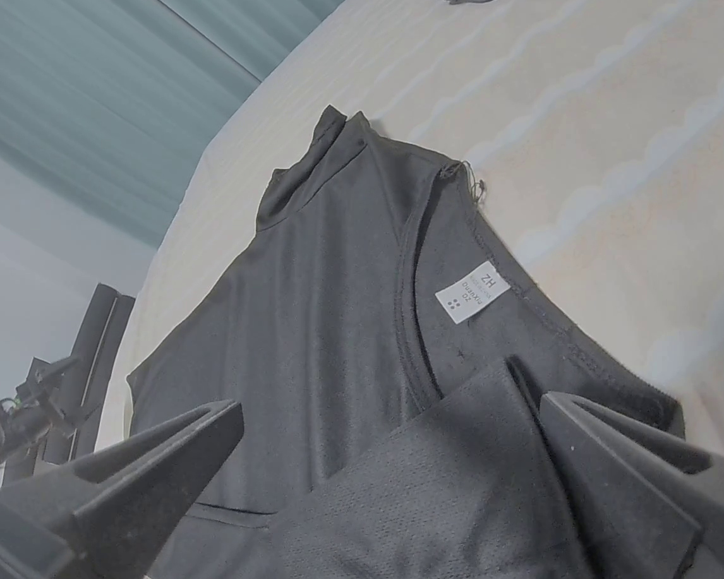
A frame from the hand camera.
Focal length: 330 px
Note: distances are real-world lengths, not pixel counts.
(1) How distant is the point at (234, 215) from the point at (104, 256)? Roughly is fine.
Solution: 245 cm
(2) What's the distance to the point at (249, 367) from the camera position? Roughly is fine.
Solution: 27 cm
(3) 40 cm — is the point at (234, 215) closer than that to the camera?
Solution: No
(4) Q: distance between the point at (438, 146) and the point at (249, 367)? Roughly is fine.
Solution: 24 cm
(5) What is the range offset of the point at (104, 256) behind the point at (187, 6)? Roughly is fine.
Solution: 113 cm
(6) what depth is the point at (234, 261) at
Roughly is fine.
Solution: 38 cm
